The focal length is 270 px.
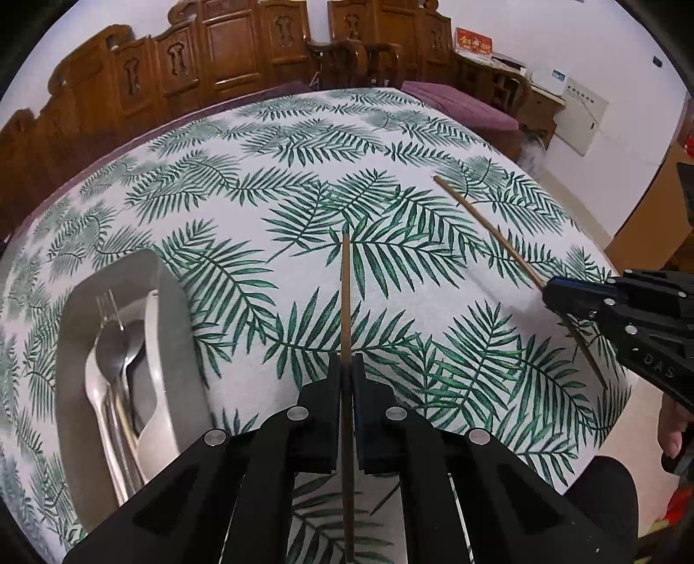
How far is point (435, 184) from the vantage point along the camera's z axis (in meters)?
0.29

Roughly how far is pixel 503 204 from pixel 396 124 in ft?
0.79

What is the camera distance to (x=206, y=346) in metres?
0.18

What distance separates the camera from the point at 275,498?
4.2cm

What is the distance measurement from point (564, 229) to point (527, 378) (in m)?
0.24

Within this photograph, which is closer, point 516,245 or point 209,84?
point 516,245

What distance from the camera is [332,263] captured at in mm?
224

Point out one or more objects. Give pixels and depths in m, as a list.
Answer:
- leaf-print table [269,143]: 0.346 m

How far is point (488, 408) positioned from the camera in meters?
0.16

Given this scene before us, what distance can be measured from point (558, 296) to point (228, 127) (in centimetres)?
54.8

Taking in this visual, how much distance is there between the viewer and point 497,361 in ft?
0.59

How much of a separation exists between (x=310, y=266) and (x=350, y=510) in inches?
7.11

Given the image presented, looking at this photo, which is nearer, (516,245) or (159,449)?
(159,449)

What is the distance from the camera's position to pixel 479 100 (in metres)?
0.96

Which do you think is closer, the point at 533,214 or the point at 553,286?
the point at 553,286

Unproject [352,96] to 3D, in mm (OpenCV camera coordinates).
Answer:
(14, -457, 490)

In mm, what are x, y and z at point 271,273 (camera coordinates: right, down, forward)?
(-62, -18, 216)

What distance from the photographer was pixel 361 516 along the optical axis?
4.84 inches
